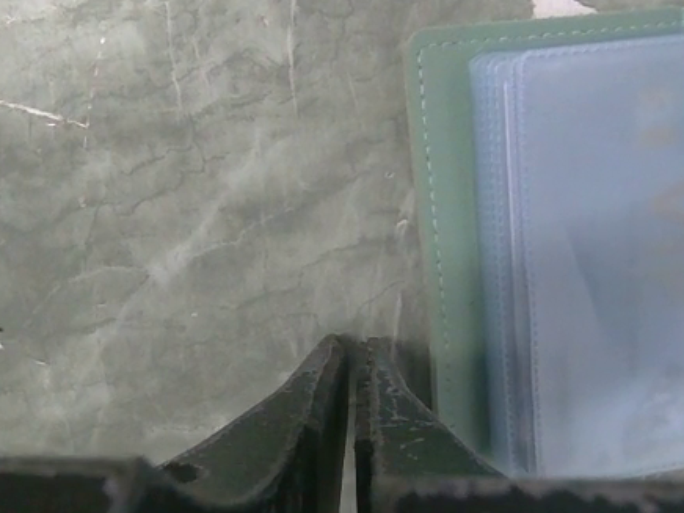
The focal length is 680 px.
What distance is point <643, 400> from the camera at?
14.1 cm
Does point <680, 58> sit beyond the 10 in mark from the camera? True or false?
False
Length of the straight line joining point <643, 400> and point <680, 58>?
7.1 cm
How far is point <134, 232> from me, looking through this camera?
14.5 cm
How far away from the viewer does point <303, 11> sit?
13.5 cm
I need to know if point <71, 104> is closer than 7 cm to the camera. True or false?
False
